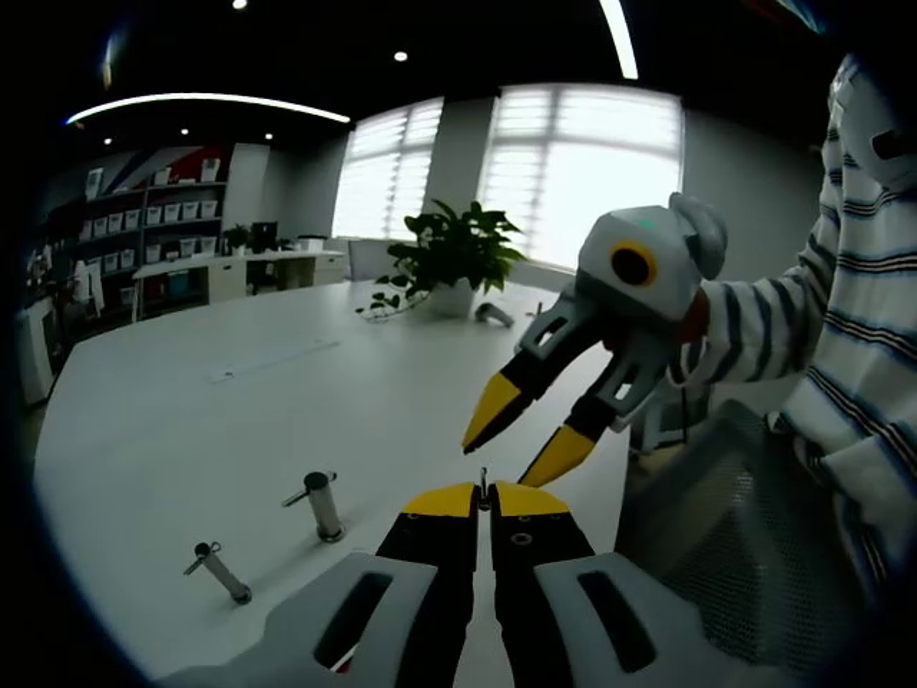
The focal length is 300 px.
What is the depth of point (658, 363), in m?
0.160
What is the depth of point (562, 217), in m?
2.299
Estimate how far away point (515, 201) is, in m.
2.455
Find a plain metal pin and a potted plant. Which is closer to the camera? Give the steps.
Plain metal pin: pixel (317, 483), depth ≈ 17.9 cm
Potted plant: pixel (460, 254), depth ≈ 84.2 cm
Depths: 17.9 < 84.2
Answer: plain metal pin
